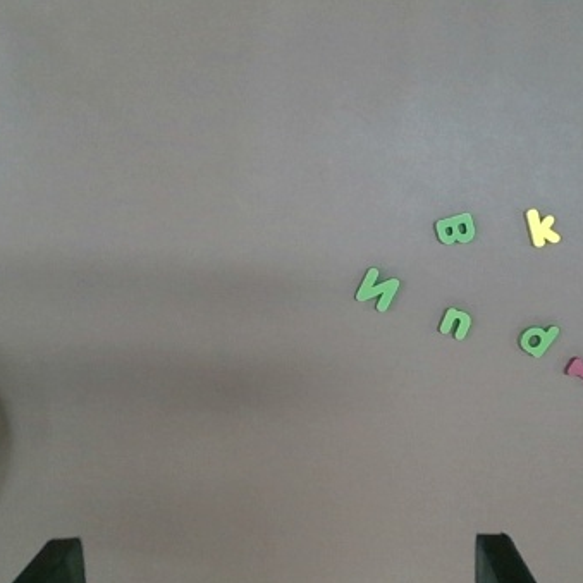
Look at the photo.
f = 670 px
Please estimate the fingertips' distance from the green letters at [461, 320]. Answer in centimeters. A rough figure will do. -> The gap is 45 centimeters.
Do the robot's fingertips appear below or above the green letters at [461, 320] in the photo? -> In the photo, the robot's fingertips are below the green letters at [461, 320].
